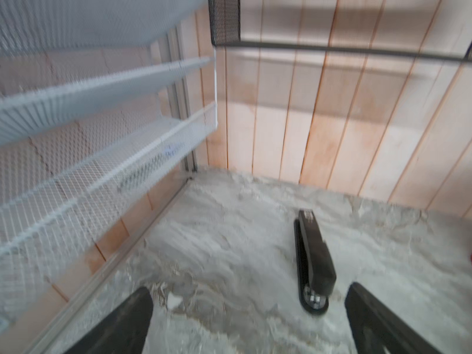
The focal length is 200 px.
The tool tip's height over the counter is 179 millimeters.
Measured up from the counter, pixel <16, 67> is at 242 millimeters.
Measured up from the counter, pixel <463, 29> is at 281 millimeters.
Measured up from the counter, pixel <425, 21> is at 290 millimeters.
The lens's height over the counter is 276 millimeters.
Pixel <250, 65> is 219 millimeters above the counter.
